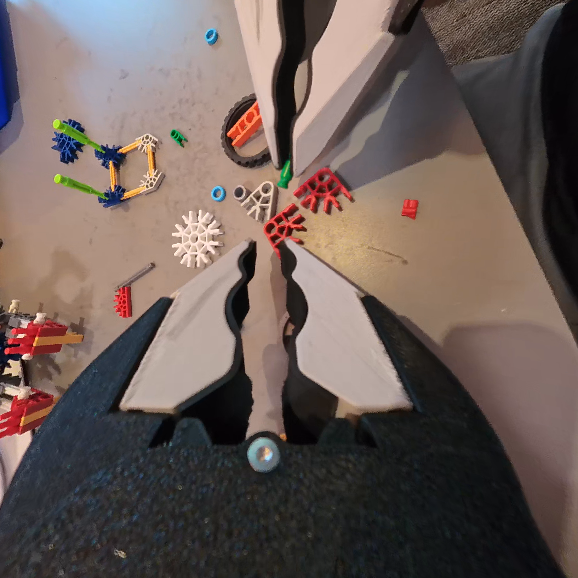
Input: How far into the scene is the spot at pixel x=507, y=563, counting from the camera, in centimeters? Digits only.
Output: 4.4
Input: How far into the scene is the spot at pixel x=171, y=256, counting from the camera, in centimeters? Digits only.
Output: 19.5
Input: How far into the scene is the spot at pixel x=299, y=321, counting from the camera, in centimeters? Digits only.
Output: 10.5
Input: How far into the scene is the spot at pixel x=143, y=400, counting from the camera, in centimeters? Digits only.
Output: 6.4
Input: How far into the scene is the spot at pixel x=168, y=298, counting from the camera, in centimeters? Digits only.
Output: 9.3
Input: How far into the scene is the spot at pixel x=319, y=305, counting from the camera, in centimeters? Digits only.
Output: 9.3
